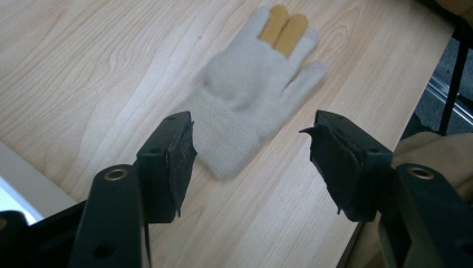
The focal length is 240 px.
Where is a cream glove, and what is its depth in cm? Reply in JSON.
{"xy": [251, 91], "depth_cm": 22.7}
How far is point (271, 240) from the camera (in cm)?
21.0
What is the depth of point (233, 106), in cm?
21.8
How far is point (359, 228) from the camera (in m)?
0.241
